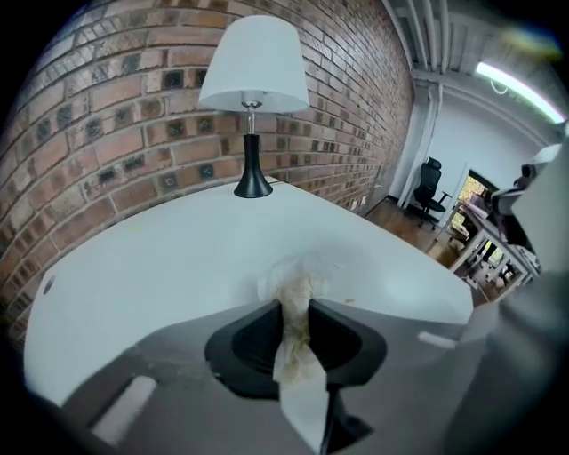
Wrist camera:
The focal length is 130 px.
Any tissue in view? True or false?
True.
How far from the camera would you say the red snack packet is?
Not visible.
